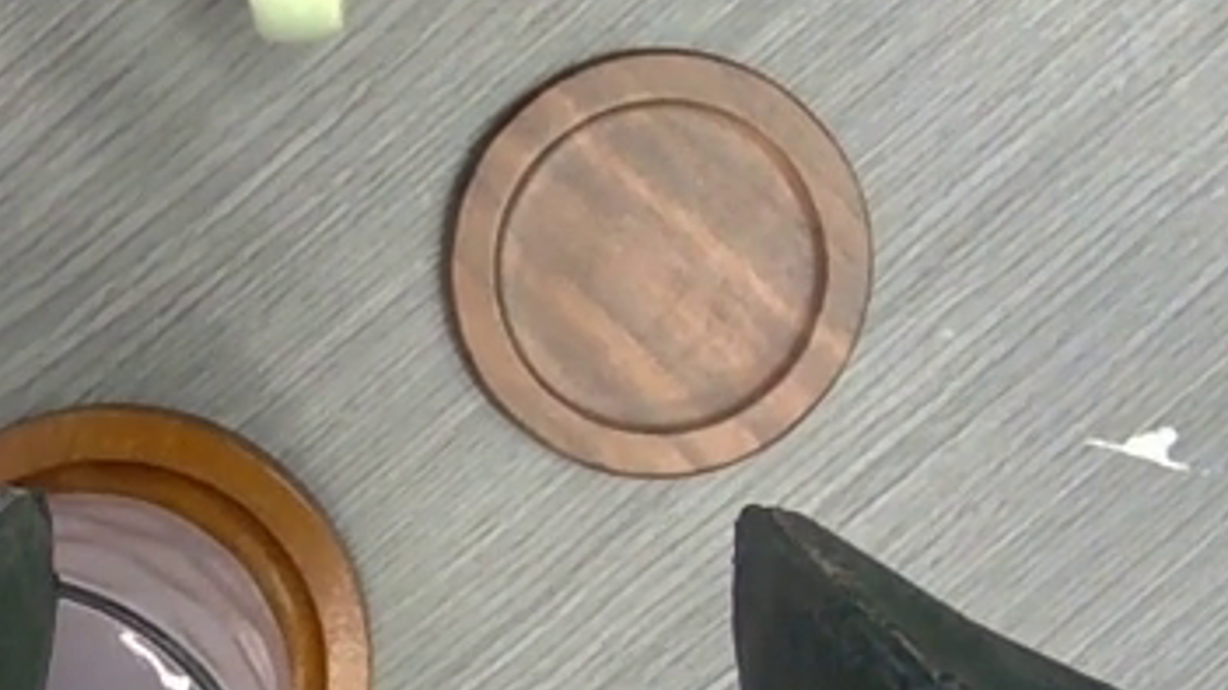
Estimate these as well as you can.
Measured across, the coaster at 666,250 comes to 8.9 cm.
